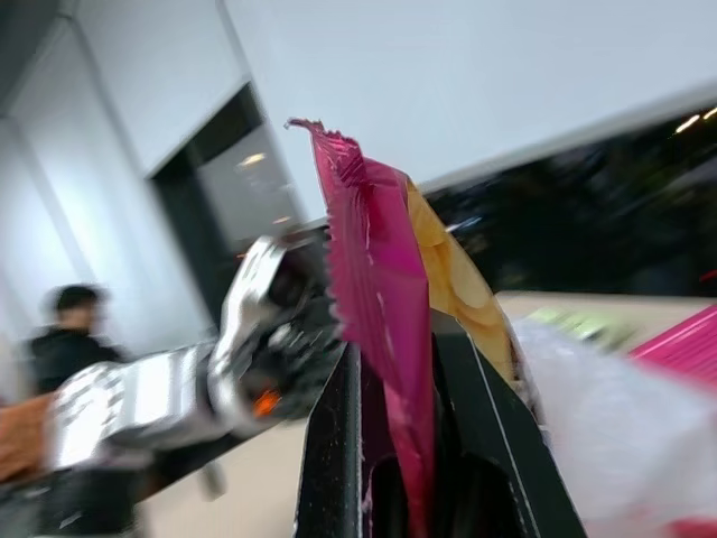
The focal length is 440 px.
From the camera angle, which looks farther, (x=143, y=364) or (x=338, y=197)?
(x=143, y=364)

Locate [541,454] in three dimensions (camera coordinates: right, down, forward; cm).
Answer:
(2.6, 2.6, 6.1)

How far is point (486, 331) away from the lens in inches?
5.08

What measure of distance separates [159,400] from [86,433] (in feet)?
0.18

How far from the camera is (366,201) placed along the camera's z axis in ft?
0.28

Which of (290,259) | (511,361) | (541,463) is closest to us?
(541,463)

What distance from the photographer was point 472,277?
0.14 m

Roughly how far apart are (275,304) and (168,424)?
0.10m

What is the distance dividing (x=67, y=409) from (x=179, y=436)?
0.294 ft

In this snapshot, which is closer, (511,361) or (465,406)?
(465,406)

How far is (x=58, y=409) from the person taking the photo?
0.30 metres

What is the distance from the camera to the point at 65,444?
0.28 metres

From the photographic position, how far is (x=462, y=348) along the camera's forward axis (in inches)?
2.91

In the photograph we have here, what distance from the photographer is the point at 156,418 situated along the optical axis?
261mm

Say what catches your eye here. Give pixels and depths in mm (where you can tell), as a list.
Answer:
- packet (376, 246): 77 mm
- person (56, 325)

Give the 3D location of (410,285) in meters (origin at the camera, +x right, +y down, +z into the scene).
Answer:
(0.010, 0.003, 0.073)

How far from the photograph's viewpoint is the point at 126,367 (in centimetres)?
29.5
